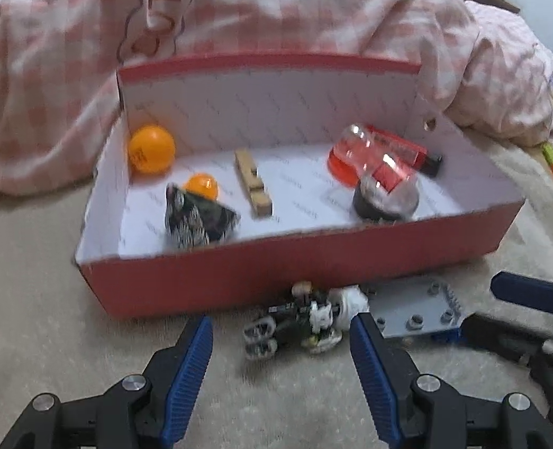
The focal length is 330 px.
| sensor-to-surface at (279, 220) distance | 9in |
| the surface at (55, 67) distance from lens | 8in |
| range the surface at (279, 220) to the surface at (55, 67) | 9in |
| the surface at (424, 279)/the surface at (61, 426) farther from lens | the surface at (424, 279) |
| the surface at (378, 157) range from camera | 8in |
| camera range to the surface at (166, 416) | 3in |
